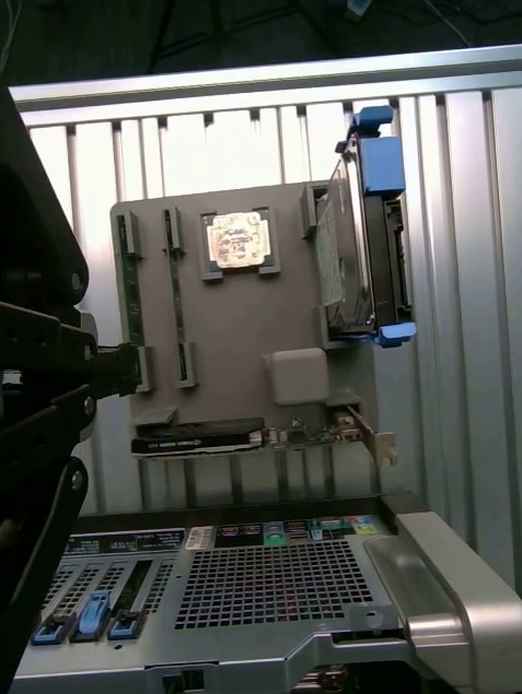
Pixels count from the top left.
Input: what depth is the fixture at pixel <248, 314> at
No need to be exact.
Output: about 36 centimetres
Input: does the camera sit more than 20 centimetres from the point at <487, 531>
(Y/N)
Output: Y
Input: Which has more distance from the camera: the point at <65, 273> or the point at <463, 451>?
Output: the point at <463, 451>
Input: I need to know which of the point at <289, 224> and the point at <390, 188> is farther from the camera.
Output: the point at <289, 224>
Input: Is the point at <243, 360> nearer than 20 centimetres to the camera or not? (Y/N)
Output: N
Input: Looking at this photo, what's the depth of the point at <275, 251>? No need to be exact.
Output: about 35 centimetres
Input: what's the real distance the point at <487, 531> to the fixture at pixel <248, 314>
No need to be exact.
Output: about 28 centimetres
